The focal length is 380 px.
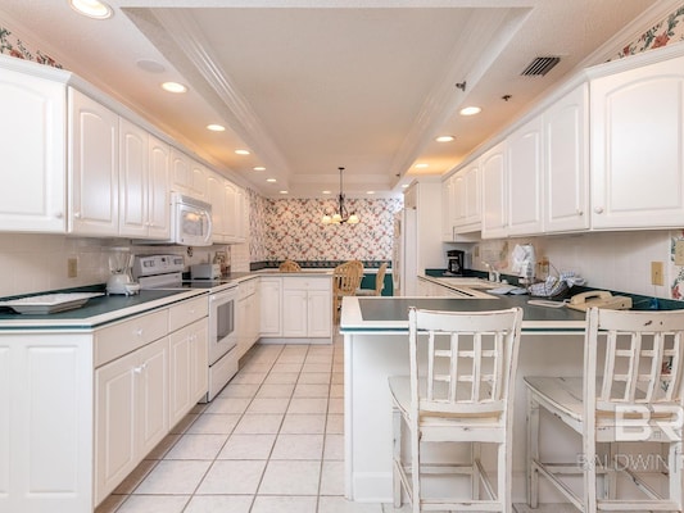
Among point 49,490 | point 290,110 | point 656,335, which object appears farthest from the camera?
point 290,110

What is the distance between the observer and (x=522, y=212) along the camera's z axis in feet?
8.05

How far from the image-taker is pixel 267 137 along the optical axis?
4.34 meters

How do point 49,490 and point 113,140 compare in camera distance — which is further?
point 113,140

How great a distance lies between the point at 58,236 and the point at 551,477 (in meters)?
2.78

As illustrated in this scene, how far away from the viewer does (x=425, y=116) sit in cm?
356

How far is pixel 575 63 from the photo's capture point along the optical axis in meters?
2.11

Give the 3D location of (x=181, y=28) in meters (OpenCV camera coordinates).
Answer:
(-0.89, -1.28, 2.22)

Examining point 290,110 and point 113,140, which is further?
point 290,110

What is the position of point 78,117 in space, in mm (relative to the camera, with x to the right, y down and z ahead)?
(-1264, -674, 1948)

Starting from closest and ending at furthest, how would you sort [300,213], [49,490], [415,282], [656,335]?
[656,335]
[49,490]
[415,282]
[300,213]

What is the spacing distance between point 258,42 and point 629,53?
2.11 meters

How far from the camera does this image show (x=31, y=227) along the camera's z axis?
1830mm

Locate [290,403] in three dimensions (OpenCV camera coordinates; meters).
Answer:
(-0.39, 1.14, 3.02)

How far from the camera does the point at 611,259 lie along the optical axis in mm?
2043

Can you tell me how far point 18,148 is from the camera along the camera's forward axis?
180 centimetres

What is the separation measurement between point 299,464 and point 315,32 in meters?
2.52

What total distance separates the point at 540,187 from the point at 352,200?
5636 mm

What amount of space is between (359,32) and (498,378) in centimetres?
210

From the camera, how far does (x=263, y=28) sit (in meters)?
2.31

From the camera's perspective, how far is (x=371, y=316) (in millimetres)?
1748

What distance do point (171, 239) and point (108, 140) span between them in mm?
985

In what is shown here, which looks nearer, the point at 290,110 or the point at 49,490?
the point at 49,490
